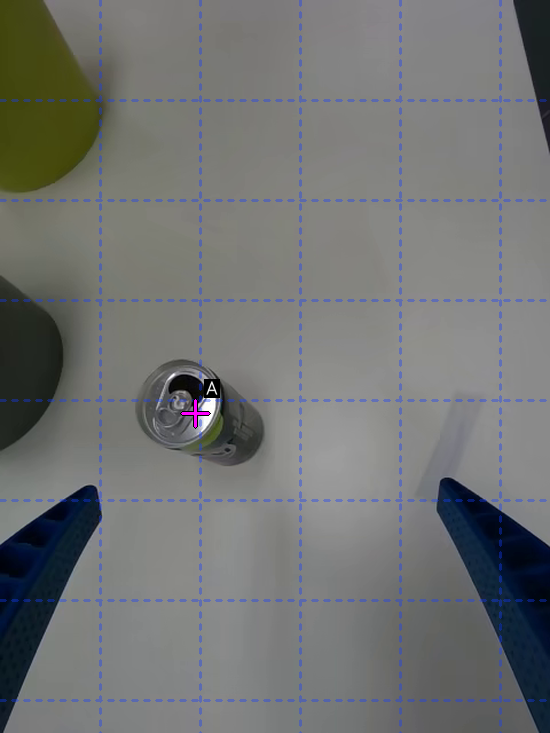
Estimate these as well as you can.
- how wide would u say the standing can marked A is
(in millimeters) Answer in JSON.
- {"value_mm": 49}
